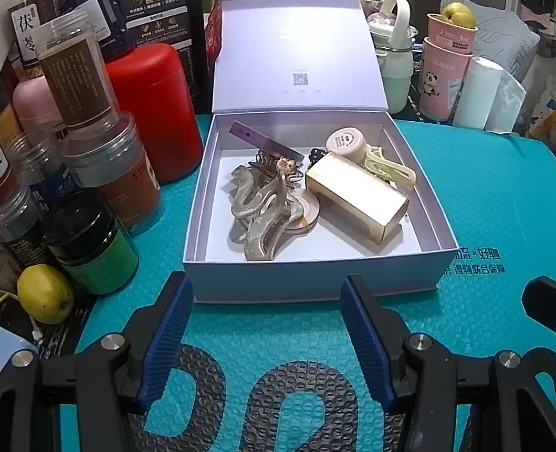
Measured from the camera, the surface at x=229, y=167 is 15.2 in away.
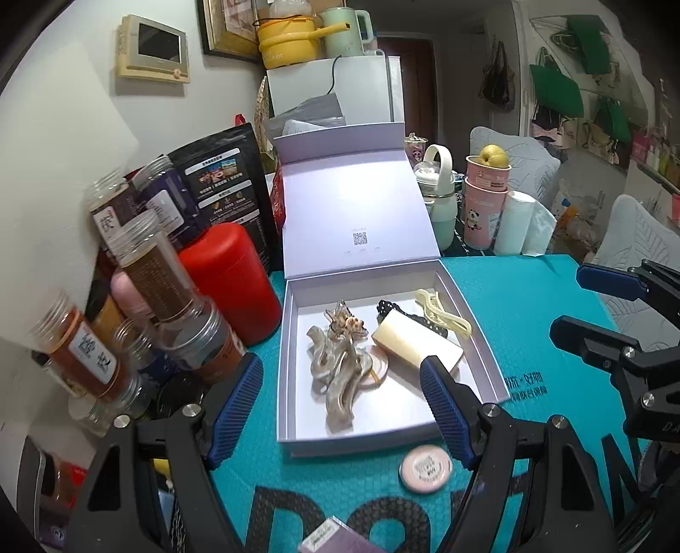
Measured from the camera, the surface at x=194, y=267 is 10.2 in away.
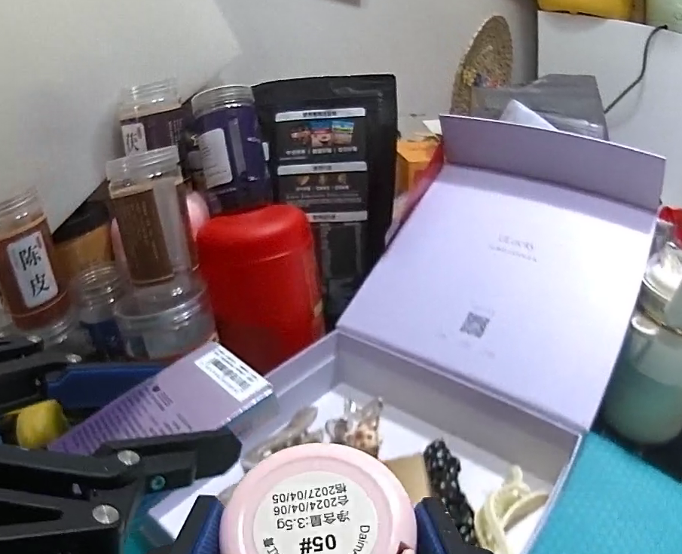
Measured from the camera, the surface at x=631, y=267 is 12.7 in away.
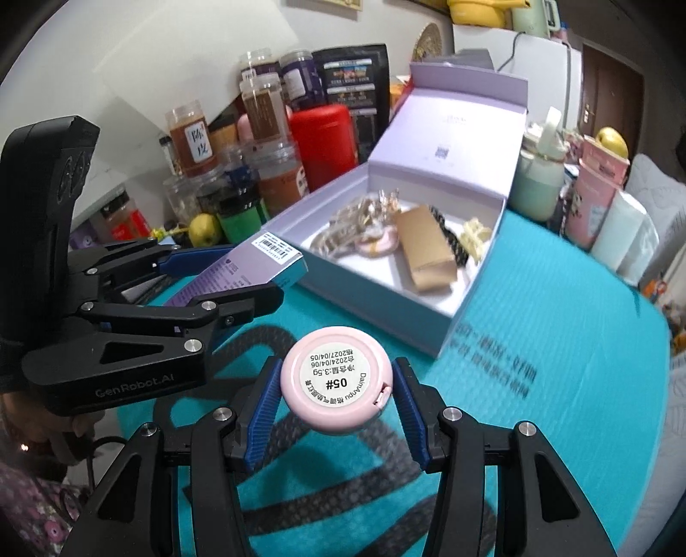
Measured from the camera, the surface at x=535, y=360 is 7.5 in away.
